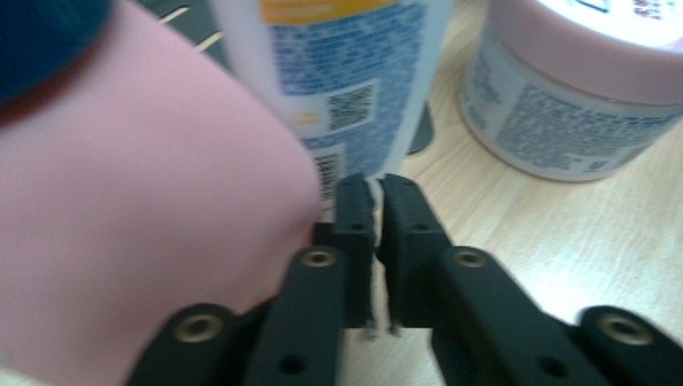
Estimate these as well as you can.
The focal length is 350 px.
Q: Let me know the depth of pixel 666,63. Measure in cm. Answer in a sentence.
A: Looking through the camera, pixel 666,63 is about 10.9 cm away.
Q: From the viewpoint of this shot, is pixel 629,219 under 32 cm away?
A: yes
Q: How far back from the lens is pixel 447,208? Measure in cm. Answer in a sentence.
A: Seen from the camera, pixel 447,208 lies at a depth of 15.7 cm.
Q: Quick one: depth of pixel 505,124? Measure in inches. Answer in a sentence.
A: The depth of pixel 505,124 is 6.1 in.
